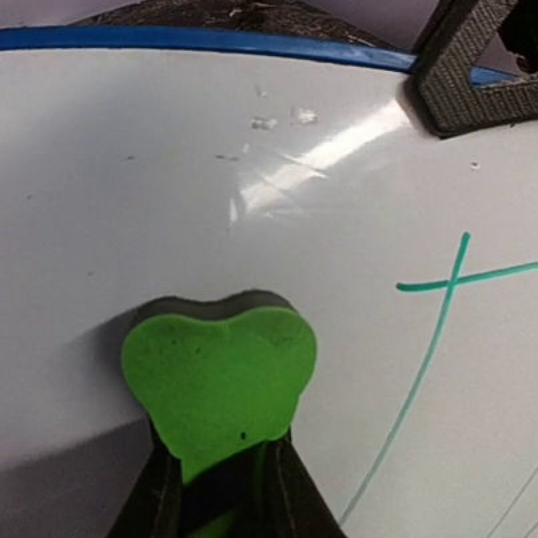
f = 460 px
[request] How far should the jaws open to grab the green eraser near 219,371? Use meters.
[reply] Approx. 0.037 m
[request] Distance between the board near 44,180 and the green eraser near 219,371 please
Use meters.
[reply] Approx. 0.056 m
